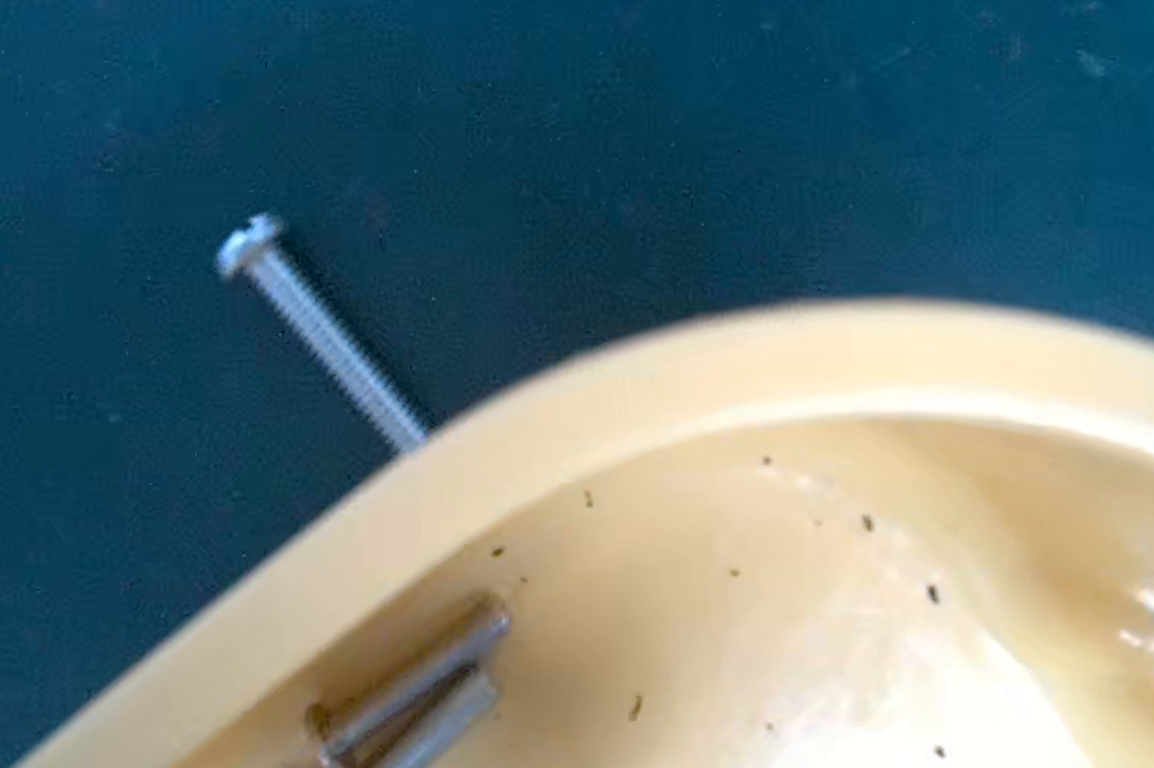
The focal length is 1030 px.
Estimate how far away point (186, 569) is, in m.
0.128
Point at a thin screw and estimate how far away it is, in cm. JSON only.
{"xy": [250, 252], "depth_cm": 12.0}
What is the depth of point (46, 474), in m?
0.128
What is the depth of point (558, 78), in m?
0.118
